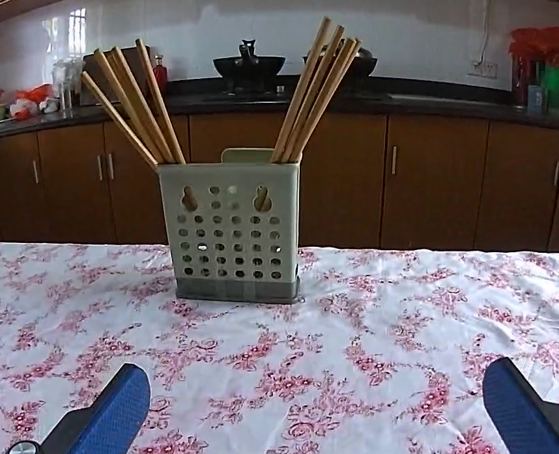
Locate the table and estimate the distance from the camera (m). (384, 379), 0.291 m
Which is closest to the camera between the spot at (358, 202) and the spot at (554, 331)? the spot at (554, 331)
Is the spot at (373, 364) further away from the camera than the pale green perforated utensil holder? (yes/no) no
